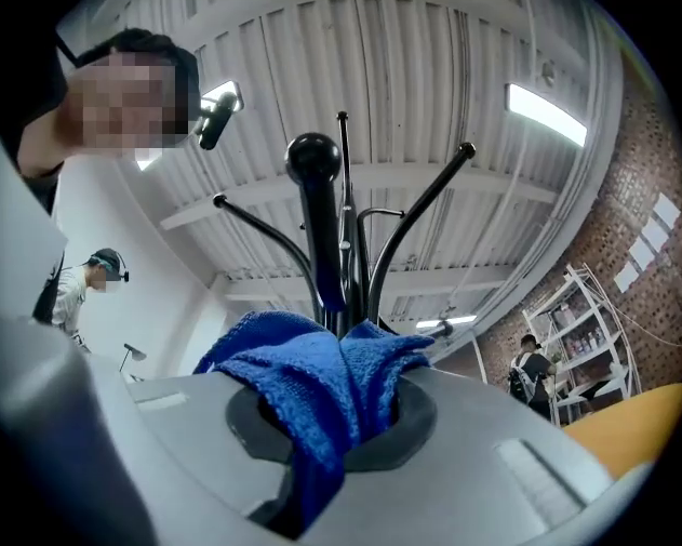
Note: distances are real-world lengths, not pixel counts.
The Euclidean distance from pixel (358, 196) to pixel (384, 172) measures 0.47 meters.
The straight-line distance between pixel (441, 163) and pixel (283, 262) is 2.53 meters.
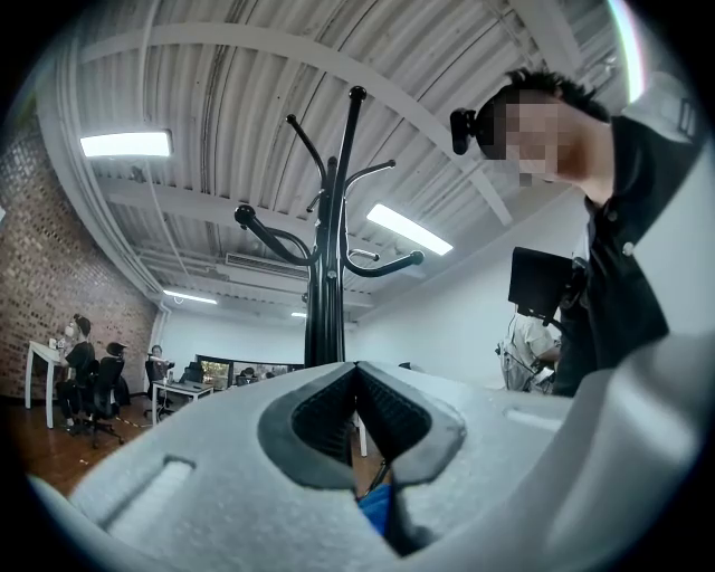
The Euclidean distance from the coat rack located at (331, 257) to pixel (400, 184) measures 2.06 meters.
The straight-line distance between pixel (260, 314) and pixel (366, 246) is 3.63 meters.
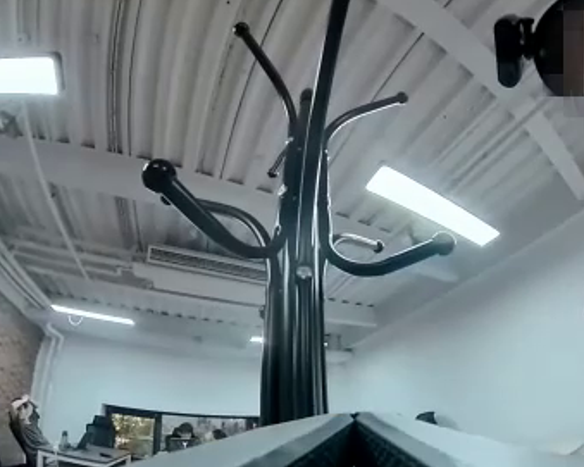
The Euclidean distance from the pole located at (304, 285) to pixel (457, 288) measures 3.36 meters.
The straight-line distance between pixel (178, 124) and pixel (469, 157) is 2.35 meters.
